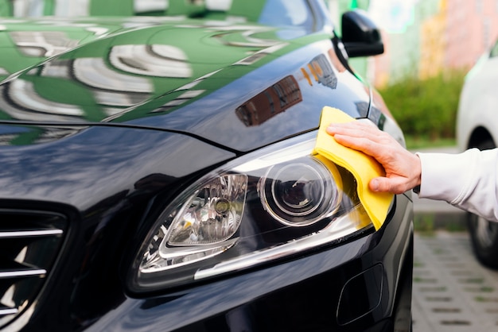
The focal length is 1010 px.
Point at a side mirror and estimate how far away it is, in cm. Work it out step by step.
Location: (360, 35)
Edges: (347, 12), (372, 55)
Span in the image = √((372 − 347)² + (55 − 12)²) = 50 px
Real span ≈ 15.3 cm
Depth = focal length × real span / span in the image = 1010 × 15.3 / 50 = 309.1 cm
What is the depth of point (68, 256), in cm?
170.3
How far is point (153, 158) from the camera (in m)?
1.758
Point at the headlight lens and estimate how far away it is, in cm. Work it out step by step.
Location: (250, 217)
Edges: (130, 269), (350, 176)
Span in the image = √((350 − 130)² + (269 − 176)²) = 239 px
Real span ≈ 42.6 cm
Depth = focal length × real span / span in the image = 1010 × 42.6 / 239 = 180.0 cm
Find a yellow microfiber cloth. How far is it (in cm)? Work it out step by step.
Location: (353, 165)
Edges: (321, 111), (385, 218)
Span in the image = √((385 − 321)² + (218 − 111)²) = 125 px
Real span ≈ 22.8 cm
Depth = focal length × real span / span in the image = 1010 × 22.8 / 125 = 184.2 cm
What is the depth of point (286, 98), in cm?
196.5
